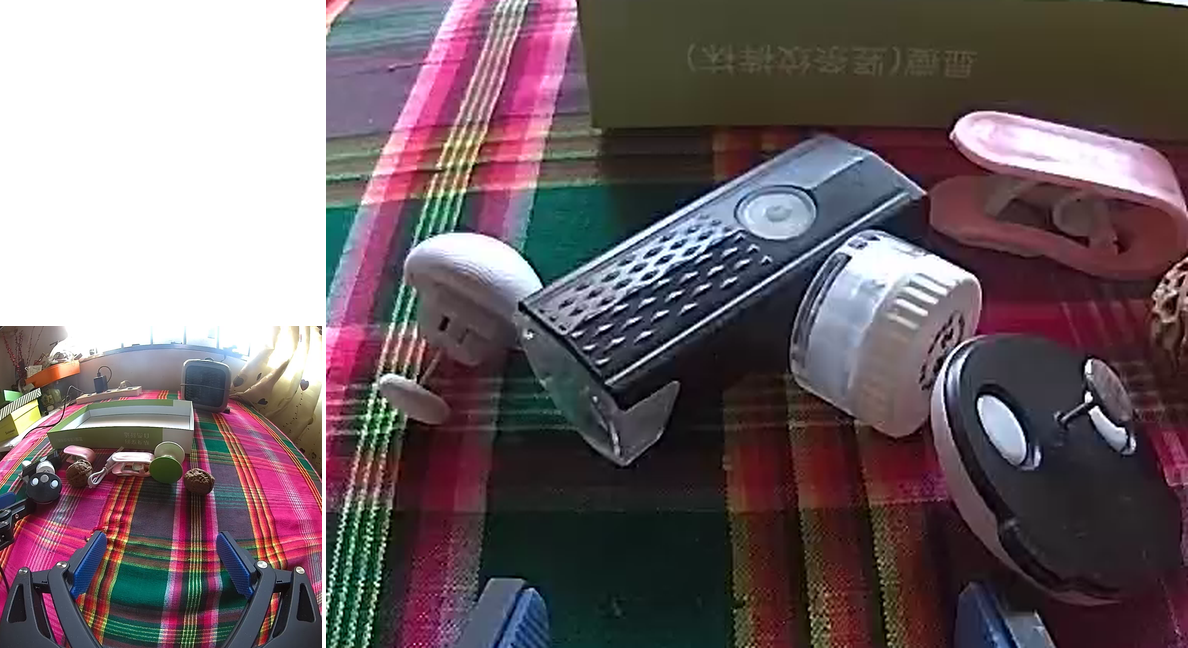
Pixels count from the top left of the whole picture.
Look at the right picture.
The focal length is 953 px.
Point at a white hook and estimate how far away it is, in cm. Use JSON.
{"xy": [466, 292], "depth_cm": 14.2}
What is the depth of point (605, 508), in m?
0.14
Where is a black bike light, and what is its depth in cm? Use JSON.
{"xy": [736, 268], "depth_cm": 14.2}
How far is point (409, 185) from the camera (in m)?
0.19
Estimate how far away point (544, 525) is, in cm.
13.9
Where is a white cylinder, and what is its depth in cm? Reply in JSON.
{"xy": [890, 323], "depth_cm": 13.1}
